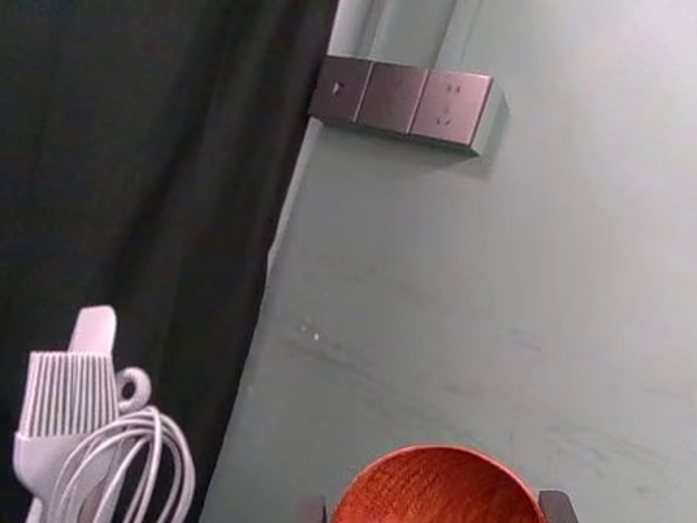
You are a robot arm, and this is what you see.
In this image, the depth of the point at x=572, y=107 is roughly 69.6cm.
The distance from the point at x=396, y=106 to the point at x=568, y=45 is 21.8cm.
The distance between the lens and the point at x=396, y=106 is 78.8cm.
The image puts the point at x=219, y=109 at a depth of 85.8cm.
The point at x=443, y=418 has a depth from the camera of 73.0cm.
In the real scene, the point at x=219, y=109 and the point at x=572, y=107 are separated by 46.2cm, point to point.
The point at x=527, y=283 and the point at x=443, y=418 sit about 19.2cm from each other.
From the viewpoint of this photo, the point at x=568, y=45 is 70.8cm away.
